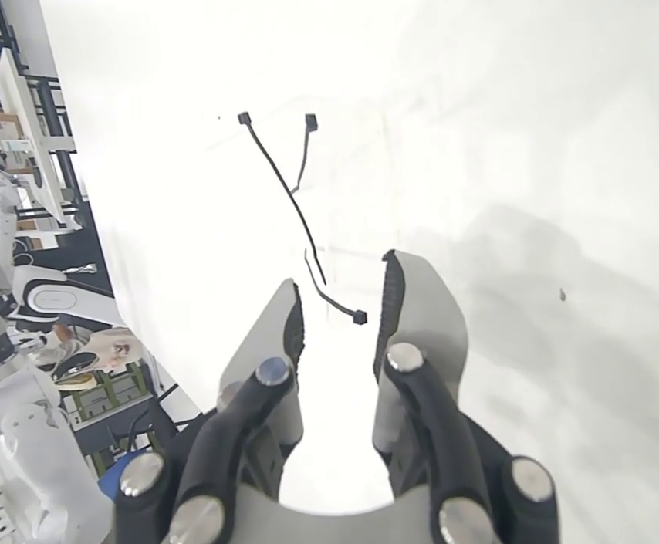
the spot at pixel (199, 13) distance to camera (centimetres): 22.9
the spot at pixel (511, 171) distance to camera (centimetres): 10.7
the spot at pixel (135, 152) distance to camera (centimetres): 40.9
